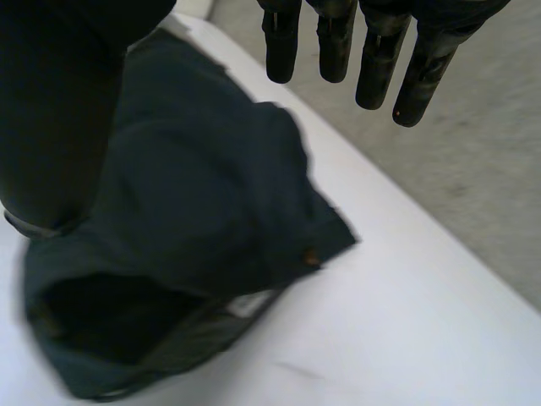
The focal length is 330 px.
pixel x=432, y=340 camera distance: 37.7 cm.
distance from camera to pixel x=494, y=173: 58.5 cm.
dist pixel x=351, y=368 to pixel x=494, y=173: 47.9 cm.
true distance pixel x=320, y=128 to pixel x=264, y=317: 51.6 cm.
